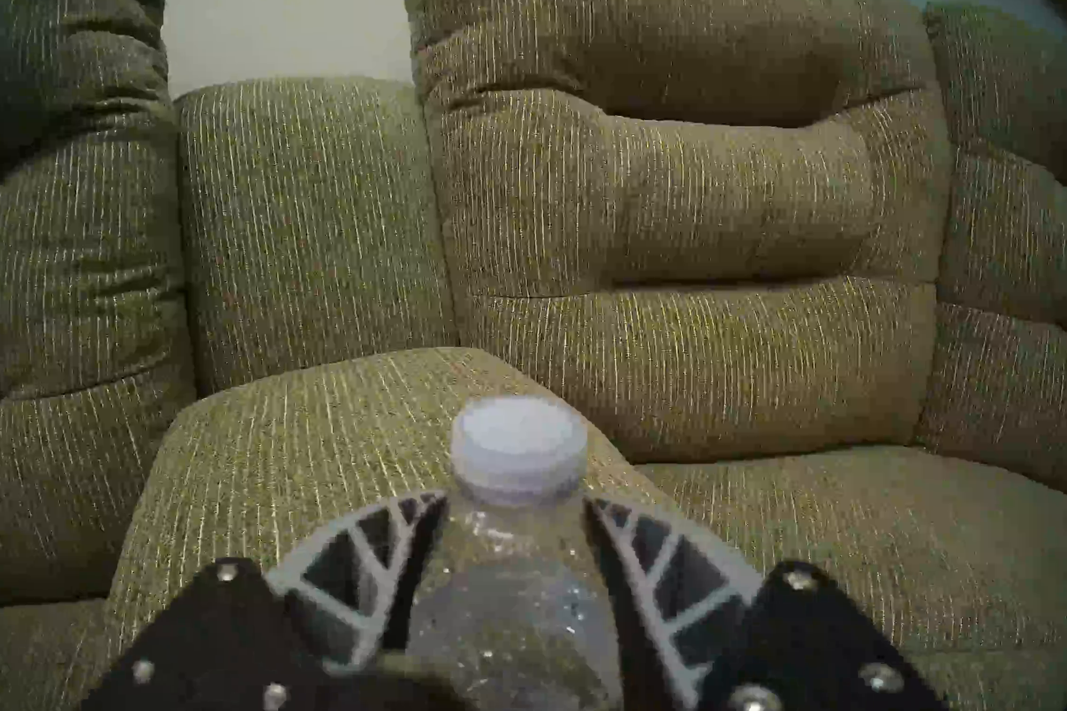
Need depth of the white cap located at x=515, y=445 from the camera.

0.090 meters

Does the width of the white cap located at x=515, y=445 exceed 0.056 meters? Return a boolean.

False

